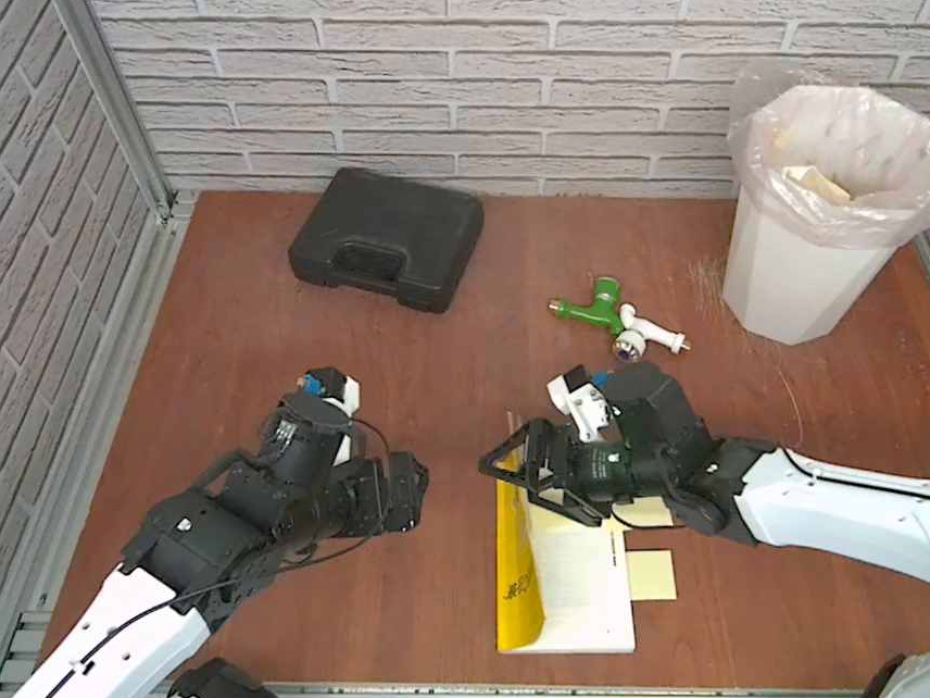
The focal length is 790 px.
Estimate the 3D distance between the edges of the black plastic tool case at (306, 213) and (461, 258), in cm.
24.3
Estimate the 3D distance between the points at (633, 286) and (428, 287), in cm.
30.1
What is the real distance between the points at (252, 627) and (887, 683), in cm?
61.8
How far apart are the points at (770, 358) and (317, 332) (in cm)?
61.2
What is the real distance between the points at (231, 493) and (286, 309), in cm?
54.8
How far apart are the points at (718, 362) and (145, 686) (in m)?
0.775
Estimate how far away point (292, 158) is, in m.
1.205
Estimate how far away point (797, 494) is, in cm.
58.6
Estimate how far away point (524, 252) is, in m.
1.165
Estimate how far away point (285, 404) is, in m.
0.590
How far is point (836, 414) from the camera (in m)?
0.997
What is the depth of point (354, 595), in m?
0.856
